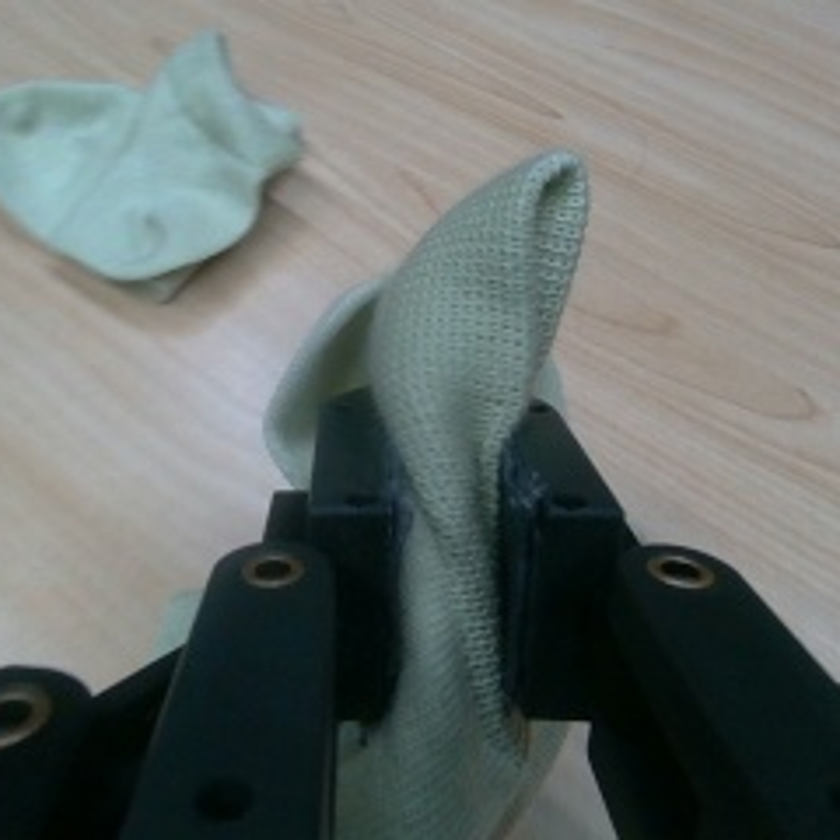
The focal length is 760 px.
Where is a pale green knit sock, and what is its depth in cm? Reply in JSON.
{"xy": [127, 169], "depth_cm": 23.4}
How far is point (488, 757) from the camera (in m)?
0.08
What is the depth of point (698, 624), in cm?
6.3
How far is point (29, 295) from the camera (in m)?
0.22
